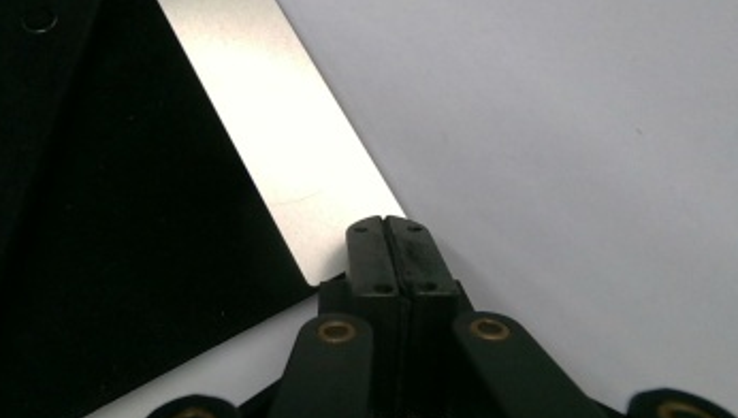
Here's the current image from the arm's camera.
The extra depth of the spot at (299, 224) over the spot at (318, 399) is 41 mm.
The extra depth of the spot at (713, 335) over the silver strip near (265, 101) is 22 mm.
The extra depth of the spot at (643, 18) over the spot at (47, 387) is 76 mm.
